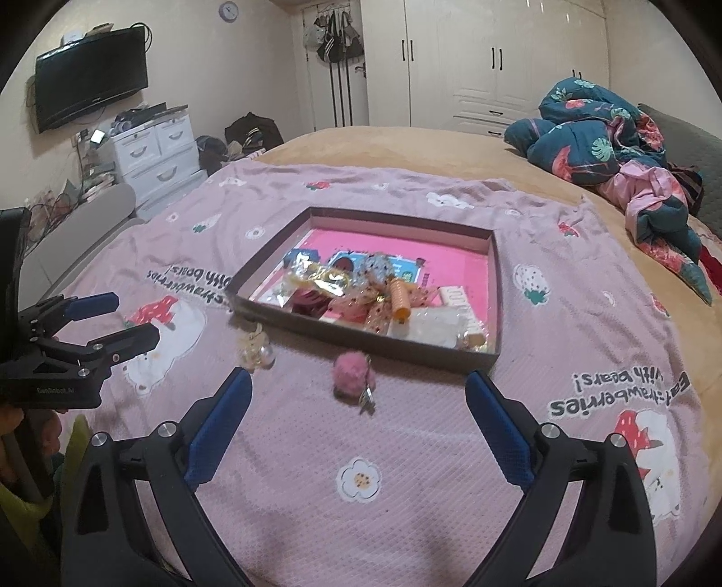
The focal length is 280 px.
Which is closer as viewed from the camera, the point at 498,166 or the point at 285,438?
the point at 285,438

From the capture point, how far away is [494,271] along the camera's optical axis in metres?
0.319

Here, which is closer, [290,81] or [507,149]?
[507,149]

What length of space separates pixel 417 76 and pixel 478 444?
2698 millimetres

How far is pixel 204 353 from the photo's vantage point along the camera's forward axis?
277mm

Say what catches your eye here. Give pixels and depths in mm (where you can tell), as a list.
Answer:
- wall television (90,90)
- pink pom-pom clip (350,377): 226 mm
- pearl clip (256,350): 258 mm
- pink floor (471,272): 354 mm

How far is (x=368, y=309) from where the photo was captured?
0.295 m

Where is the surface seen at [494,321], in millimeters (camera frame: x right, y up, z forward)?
(142, -26, 263)

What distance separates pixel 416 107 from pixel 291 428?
267.5 cm

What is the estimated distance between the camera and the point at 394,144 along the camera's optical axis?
1007 millimetres

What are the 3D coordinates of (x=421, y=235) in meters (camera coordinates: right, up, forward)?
(0.096, 0.095, 0.412)

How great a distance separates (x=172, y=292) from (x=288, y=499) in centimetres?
34.4

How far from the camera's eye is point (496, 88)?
1.695m

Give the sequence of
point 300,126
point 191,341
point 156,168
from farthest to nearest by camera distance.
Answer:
point 300,126 > point 156,168 > point 191,341

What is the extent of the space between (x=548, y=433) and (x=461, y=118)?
105.99 inches

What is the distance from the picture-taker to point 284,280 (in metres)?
0.339

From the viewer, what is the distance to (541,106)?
33.89 inches

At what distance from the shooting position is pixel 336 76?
8.002 ft
